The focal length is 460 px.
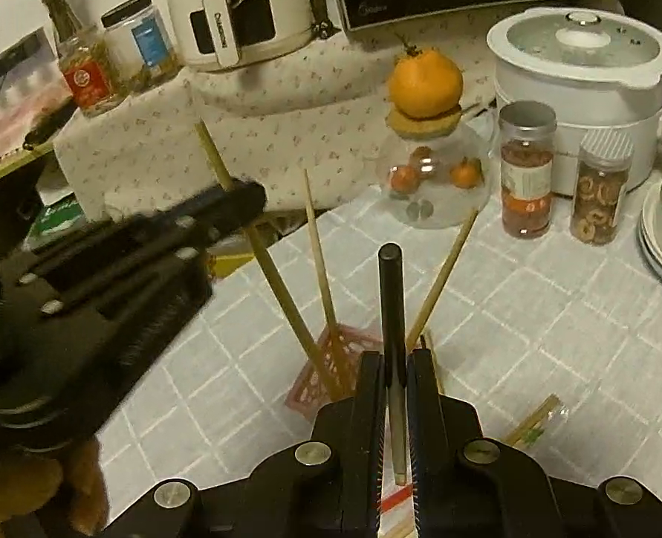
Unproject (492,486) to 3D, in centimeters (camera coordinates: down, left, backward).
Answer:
(3.8, -2.6, -6.9)

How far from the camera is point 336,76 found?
66.9 cm

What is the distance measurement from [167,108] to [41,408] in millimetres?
707

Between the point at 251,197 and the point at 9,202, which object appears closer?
the point at 251,197

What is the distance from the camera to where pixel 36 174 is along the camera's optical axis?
89.4 centimetres

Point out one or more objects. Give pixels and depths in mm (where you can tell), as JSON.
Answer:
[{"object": "thin black-handled utensil", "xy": [390, 312]}, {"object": "pink holder", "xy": [314, 383]}, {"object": "white cooker", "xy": [582, 82], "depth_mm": 370}]

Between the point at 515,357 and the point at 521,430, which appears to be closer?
the point at 521,430

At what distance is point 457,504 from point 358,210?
53.7cm

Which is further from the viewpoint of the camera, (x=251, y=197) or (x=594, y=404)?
(x=594, y=404)

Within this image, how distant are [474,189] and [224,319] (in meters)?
0.333

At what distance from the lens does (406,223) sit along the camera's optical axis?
0.550 m

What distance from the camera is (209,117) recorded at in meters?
0.717

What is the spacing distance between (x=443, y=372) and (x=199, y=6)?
611 mm

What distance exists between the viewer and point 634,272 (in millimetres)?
409

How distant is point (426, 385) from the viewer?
0.334 feet

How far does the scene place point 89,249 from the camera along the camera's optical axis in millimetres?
175

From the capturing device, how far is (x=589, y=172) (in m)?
0.403

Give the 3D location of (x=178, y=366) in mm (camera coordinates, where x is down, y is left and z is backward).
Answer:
(112, 176, -498)
